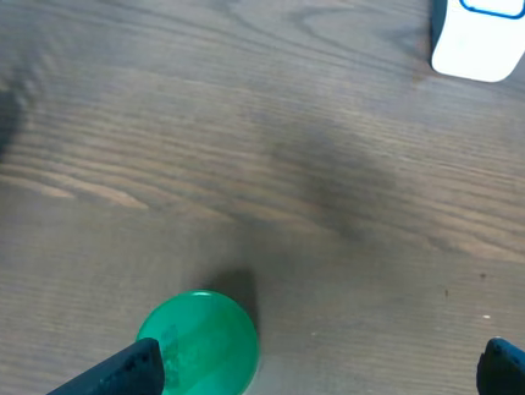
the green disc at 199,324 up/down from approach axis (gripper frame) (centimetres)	7.2 down
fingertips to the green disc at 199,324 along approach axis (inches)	3.8
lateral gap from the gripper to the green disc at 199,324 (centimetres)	6.3 to the left
